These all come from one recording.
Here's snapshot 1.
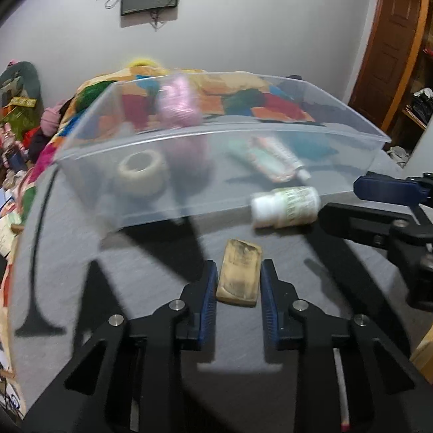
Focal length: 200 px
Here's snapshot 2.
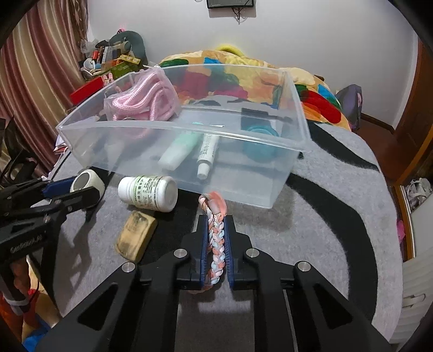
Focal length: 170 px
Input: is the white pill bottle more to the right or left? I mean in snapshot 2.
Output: left
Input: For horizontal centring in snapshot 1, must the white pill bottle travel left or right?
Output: left
